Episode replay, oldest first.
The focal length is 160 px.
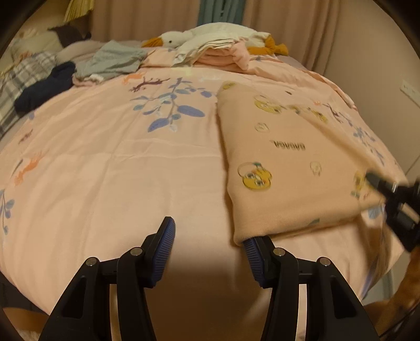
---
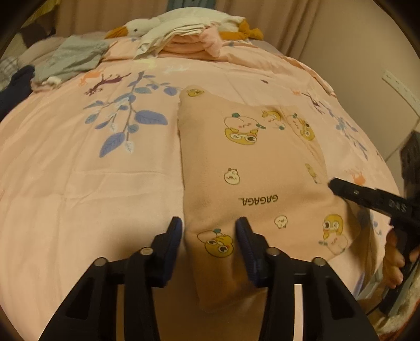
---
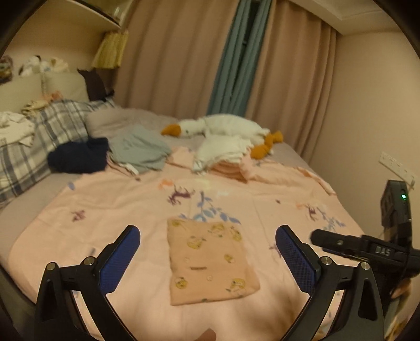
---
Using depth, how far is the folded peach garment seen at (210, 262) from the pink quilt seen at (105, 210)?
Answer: About 33.4 cm.
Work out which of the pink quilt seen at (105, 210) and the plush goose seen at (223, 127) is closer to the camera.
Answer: The pink quilt.
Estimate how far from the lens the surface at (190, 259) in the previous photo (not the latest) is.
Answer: About 10.1 cm.
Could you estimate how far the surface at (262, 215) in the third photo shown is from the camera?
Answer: About 56.7 cm.
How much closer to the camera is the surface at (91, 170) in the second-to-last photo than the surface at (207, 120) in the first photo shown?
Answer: 9.6 cm.
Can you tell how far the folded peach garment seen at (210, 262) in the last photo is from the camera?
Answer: About 32.1 cm.
